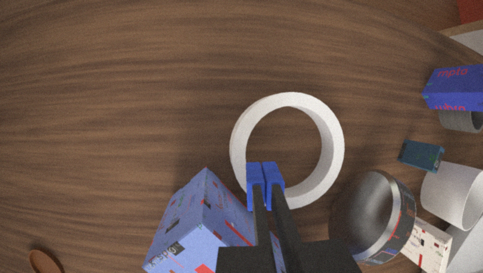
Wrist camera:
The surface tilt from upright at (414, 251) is 0 deg.
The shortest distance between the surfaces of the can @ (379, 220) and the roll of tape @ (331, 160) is 2.6 centimetres.
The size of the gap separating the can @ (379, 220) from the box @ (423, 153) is 3.6 centimetres.
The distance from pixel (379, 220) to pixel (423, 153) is 10.2 centimetres.
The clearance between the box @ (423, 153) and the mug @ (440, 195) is 5.8 centimetres.
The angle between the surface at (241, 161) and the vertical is 90 deg.
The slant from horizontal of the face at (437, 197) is 88 deg.
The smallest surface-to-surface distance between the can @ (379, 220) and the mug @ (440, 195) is 9.4 centimetres.
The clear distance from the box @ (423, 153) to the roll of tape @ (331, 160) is 9.2 centimetres.
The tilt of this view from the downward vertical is 10 deg.
